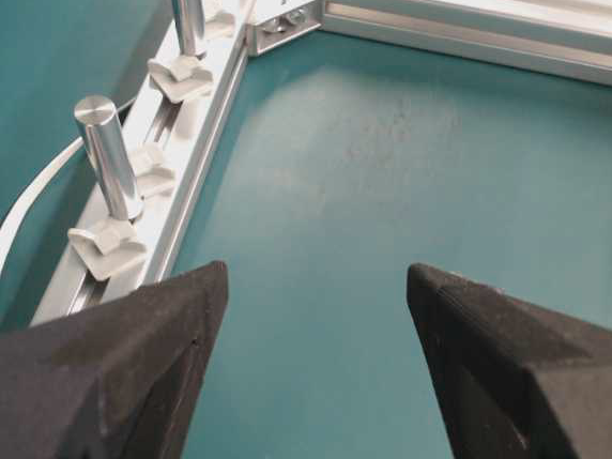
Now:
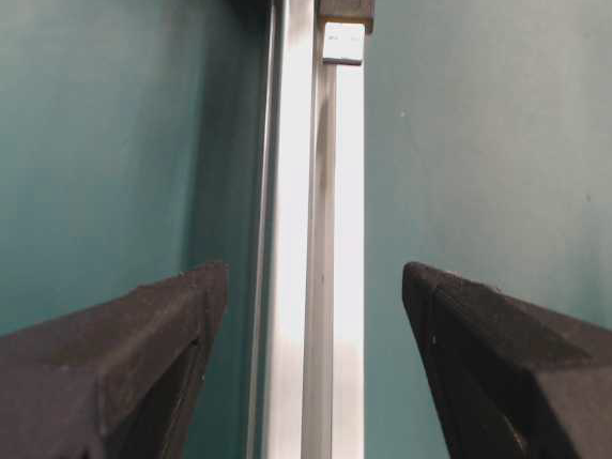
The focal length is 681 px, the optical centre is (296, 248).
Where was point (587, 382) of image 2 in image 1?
on the gripper
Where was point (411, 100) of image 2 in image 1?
out of view
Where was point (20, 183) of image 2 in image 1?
[605, 288]
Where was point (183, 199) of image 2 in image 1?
out of view
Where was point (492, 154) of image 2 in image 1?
out of view
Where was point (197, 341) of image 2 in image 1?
on the gripper
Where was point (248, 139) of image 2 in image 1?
out of view
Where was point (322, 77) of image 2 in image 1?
out of view
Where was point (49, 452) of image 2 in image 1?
on the gripper
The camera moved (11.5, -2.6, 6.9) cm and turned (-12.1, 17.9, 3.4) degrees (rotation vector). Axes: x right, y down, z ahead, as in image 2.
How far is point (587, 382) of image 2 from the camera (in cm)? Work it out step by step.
Same point in image 1: it moves with the camera, so can't triangulate
Depth ≈ 8.9 cm
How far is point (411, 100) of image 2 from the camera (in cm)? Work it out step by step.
Same point in image 1: out of view, so can't triangulate
Depth ≈ 26.5 cm
